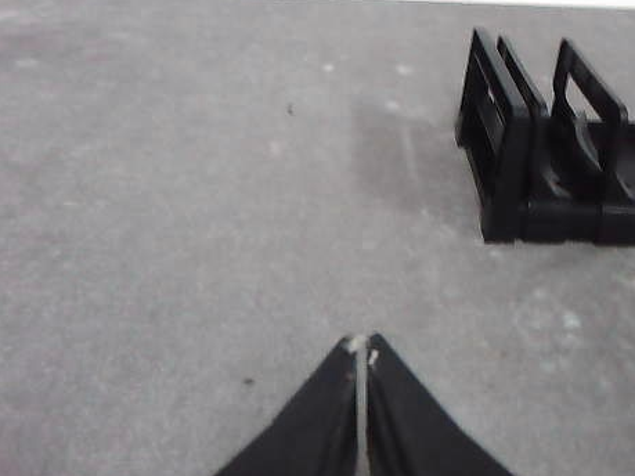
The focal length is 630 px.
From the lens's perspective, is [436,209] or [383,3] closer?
[436,209]

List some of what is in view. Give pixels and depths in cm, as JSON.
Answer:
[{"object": "rack", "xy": [560, 151], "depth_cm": 38.6}]

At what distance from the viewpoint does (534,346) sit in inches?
10.95

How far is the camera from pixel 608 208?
32.8cm

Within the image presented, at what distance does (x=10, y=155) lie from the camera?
0.40 metres

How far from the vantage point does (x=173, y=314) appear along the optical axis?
29.3 centimetres

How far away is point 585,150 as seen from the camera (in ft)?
1.19

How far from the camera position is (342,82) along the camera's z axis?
1.649 ft

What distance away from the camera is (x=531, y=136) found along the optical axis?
0.30 m

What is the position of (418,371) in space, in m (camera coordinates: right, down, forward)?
(0.043, 0.057, 0.267)

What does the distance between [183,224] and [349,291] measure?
0.10 m

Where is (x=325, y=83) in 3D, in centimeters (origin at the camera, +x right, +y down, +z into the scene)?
(0.7, -12.5, 50.2)

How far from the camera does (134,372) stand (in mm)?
267

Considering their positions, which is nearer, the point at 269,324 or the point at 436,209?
the point at 269,324

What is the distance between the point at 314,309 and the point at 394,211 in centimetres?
9.3

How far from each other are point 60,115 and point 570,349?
1.184 feet

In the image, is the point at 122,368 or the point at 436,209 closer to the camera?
the point at 122,368

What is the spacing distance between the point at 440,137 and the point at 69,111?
260 millimetres
